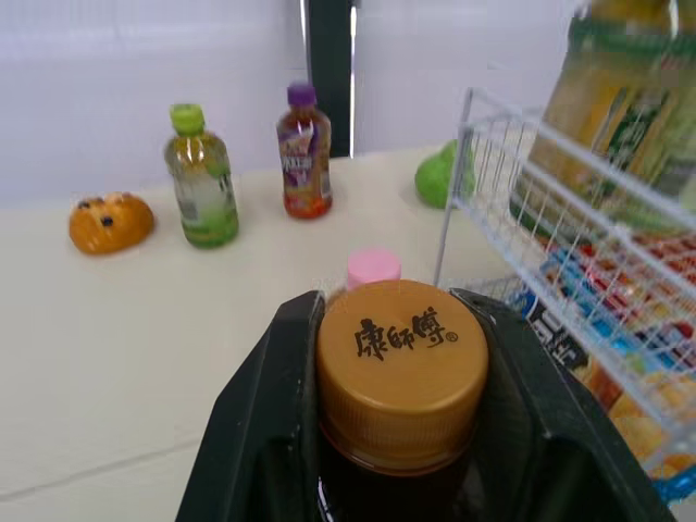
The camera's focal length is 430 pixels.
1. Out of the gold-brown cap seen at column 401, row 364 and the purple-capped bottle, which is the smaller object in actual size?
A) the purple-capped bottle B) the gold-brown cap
B)
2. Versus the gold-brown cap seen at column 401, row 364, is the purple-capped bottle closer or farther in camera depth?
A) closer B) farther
B)
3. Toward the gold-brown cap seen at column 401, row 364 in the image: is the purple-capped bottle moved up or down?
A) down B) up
A)
